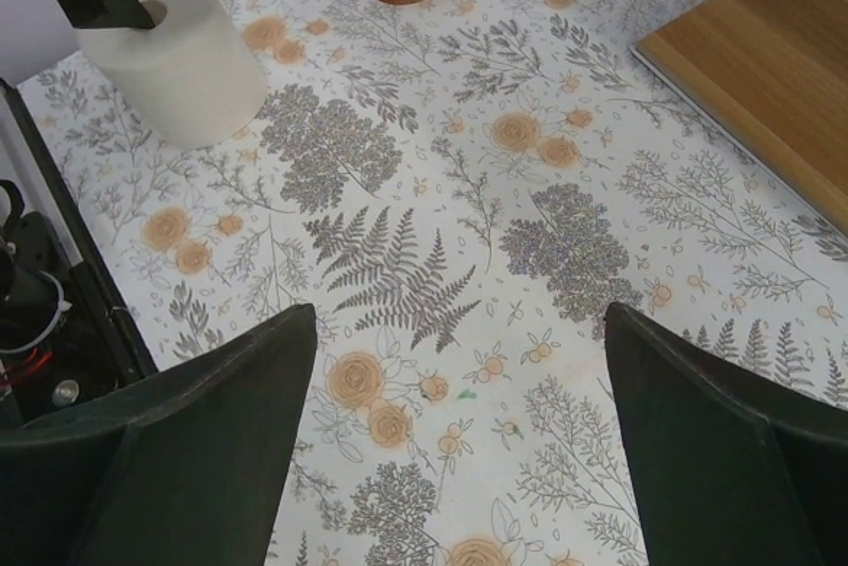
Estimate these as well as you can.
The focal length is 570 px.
the white roll @ (189, 74) L-R distance from jaws = Left by 214 mm
end effector approach offset of the white roll @ (189, 74) = 301 mm
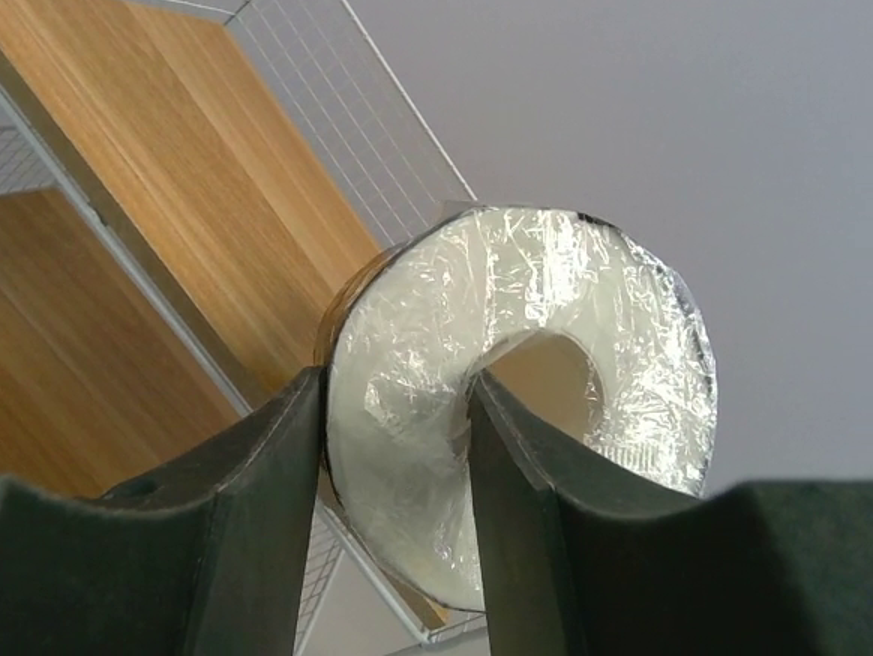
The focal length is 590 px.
the white roll L-R distance from jaws = Right by 24 mm
end effector approach offset of the white roll = 10 mm
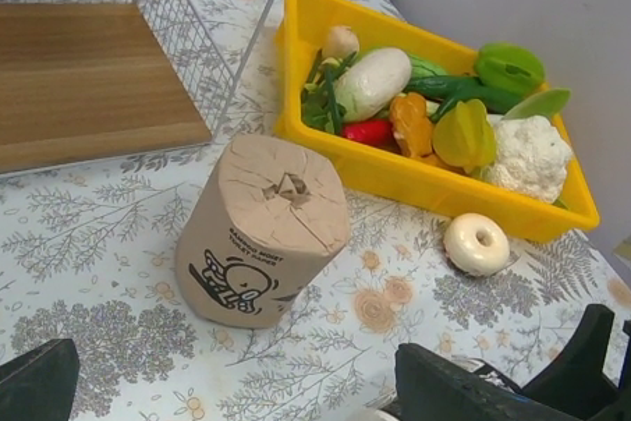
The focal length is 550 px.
the tan-wrapped roll L-R distance from jaws = Right by 19 mm
end effector approach offset of the tan-wrapped roll = 176 mm
